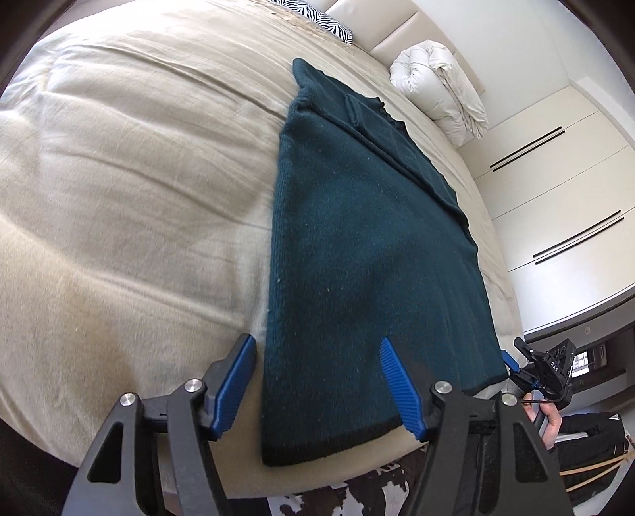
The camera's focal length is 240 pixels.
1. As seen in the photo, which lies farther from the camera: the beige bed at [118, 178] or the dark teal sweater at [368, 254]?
the dark teal sweater
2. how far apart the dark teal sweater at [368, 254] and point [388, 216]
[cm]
about 7.7 cm
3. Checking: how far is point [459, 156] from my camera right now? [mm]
about 1172 mm
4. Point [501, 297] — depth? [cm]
about 55.7 cm
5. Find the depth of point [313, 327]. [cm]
about 14.0 cm
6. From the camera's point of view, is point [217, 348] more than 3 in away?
yes
